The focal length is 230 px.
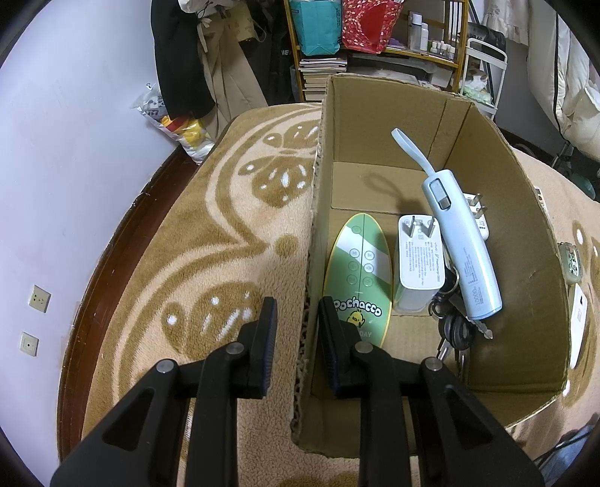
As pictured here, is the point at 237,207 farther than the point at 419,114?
Yes

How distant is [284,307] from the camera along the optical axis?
0.193 metres

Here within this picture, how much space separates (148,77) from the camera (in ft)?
2.111

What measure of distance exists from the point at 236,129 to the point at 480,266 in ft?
1.398

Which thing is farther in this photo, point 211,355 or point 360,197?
point 360,197

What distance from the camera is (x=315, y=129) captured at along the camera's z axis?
1.088 feet

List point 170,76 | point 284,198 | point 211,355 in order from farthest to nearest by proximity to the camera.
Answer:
point 170,76
point 284,198
point 211,355

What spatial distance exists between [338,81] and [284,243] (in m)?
0.163

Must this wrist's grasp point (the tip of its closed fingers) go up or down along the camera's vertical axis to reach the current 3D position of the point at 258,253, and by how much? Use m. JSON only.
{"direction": "up", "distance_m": 0.026}

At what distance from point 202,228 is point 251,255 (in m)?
0.081

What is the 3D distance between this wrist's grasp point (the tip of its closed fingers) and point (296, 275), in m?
0.078

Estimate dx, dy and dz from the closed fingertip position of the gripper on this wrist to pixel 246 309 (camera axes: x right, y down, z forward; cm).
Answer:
(-4.4, 2.4, 6.9)

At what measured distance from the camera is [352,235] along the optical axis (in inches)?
7.81

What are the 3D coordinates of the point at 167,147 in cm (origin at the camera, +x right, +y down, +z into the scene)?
(-63.4, -47.8, 94.2)

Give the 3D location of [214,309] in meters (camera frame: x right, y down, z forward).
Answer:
(-0.078, 0.062, 0.205)

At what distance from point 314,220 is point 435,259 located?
85mm

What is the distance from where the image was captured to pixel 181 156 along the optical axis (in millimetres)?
1026

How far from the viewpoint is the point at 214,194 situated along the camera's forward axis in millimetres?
289

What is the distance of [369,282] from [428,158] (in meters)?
0.164

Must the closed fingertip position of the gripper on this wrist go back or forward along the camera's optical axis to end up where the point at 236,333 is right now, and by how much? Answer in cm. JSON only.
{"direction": "forward", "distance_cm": 5.9}

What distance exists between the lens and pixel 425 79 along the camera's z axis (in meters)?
0.708

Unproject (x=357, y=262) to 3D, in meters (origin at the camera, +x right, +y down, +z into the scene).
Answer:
(0.050, 0.014, 0.184)

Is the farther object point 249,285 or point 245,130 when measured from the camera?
point 245,130

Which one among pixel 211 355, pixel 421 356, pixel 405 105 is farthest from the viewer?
pixel 405 105

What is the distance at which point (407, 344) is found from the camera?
6.04 inches

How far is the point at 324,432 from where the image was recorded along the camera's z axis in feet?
0.413

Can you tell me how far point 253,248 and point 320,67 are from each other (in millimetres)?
876
